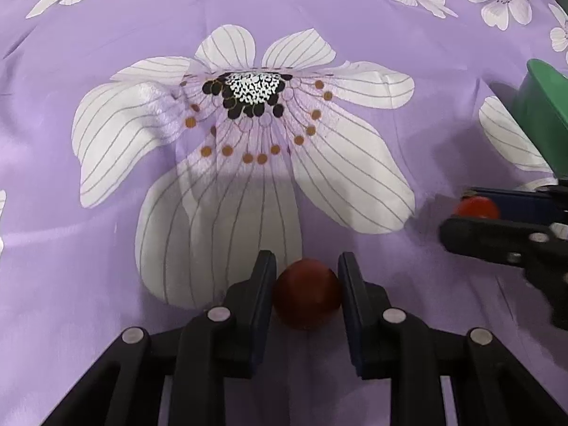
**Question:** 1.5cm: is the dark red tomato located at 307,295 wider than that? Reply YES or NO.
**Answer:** YES

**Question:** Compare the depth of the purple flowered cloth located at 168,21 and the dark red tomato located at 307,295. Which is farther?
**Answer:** purple flowered cloth

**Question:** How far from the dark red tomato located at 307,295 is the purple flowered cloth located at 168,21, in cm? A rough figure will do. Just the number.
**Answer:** 28

